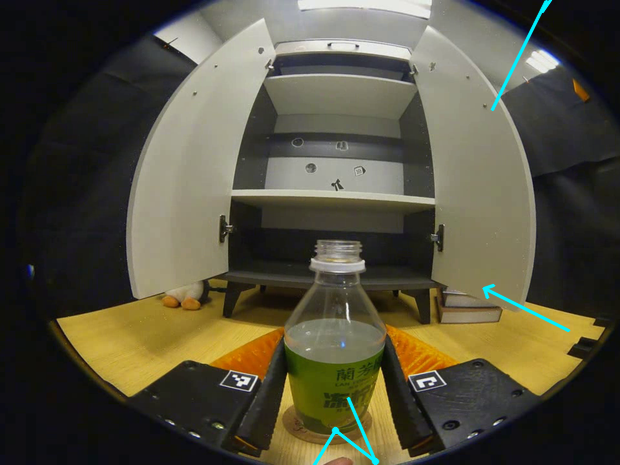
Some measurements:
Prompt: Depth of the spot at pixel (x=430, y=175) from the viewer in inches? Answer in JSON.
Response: {"answer_in": 16.4}

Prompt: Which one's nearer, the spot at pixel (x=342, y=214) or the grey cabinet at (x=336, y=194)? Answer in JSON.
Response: {"answer": "grey cabinet at (x=336, y=194)"}

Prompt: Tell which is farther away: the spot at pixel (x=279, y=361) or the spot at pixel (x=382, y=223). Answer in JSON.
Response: {"answer": "spot at pixel (x=382, y=223)"}

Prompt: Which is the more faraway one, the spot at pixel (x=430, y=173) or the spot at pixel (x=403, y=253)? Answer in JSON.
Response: {"answer": "spot at pixel (x=403, y=253)"}

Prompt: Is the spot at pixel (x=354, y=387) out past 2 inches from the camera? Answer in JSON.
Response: {"answer": true}

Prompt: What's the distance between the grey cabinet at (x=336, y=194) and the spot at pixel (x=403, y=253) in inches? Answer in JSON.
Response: {"answer_in": 14.2}

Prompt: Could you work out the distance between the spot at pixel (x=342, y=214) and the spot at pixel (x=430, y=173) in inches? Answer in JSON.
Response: {"answer_in": 12.0}

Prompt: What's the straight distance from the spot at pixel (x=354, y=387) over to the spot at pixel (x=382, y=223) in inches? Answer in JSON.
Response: {"answer_in": 23.6}

